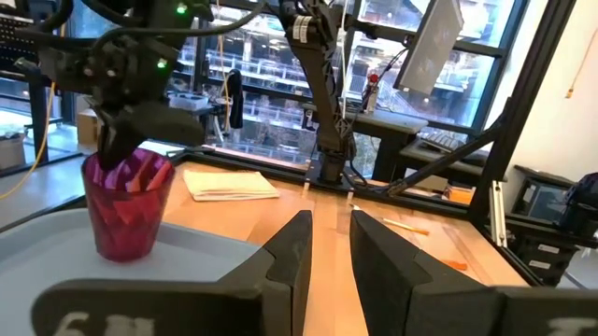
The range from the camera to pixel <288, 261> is 6.7 cm.
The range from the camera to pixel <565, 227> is 70.4 cm.
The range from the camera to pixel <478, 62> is 322.1 cm.
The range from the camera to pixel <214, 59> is 334.6 cm.
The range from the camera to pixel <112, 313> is 3.6 cm.
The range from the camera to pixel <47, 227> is 37.6 cm.
